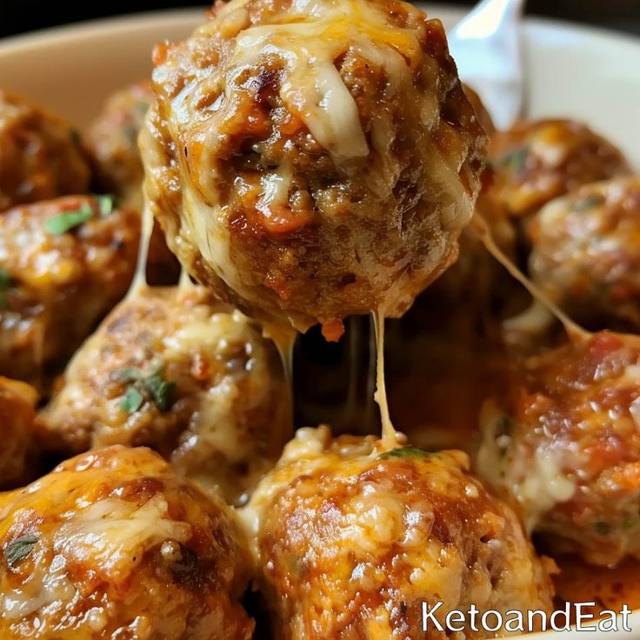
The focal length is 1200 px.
> please estimate depth for the stretched cheese string located at (380, 383)
(in centimeters)
17.3
> Which sits in front relative to the camera, the spot at pixel (362, 223) or the chopped parsley garnish located at (144, 389)?
spot at pixel (362, 223)
> Distance of the green herb flake located at (404, 453) from the lens in centimeters?
16.8
> Looking at this photo, what's the depth of the spot at pixel (443, 202) in centimeters?
15.5
> So how far away from us is the meatball located at (384, 540) in this picture in centimeters?
15.4
